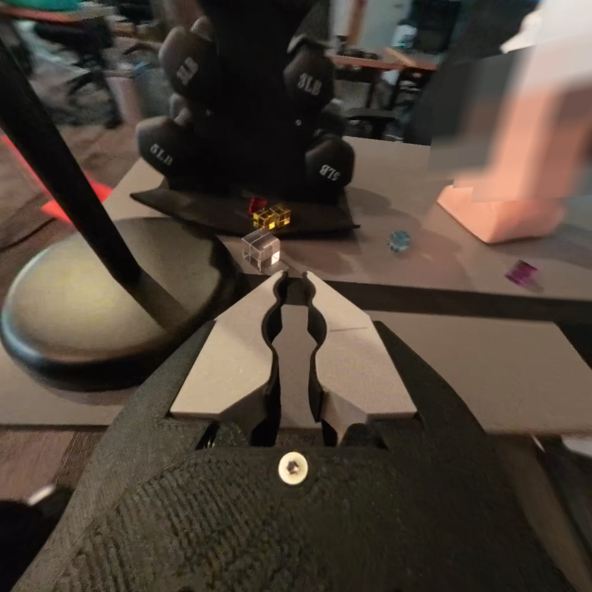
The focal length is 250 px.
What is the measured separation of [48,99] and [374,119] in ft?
10.811

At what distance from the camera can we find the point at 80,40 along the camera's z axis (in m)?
2.093

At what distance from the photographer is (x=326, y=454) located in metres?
0.052

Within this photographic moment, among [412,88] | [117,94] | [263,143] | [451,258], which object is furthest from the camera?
[412,88]

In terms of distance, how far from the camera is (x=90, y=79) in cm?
244.3

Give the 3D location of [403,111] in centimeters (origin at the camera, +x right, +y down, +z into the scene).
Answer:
(132.1, -227.9, 306.2)

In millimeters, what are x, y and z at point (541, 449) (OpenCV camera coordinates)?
(886, 553, 896)

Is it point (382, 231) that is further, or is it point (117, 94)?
point (117, 94)

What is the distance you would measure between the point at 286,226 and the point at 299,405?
278mm

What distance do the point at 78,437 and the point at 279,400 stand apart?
91.7 cm

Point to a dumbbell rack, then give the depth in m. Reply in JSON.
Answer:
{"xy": [247, 105], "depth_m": 0.350}

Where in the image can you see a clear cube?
(261, 253)

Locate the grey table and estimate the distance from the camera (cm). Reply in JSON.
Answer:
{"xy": [487, 370], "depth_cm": 29.4}

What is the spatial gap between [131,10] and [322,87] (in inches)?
185.84

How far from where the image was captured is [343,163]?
365mm

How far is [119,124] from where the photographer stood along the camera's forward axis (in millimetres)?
2266

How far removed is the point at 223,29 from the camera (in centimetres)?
29.0

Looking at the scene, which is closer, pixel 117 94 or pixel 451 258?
pixel 451 258

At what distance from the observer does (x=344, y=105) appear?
8.935 ft

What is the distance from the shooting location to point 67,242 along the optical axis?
306 millimetres
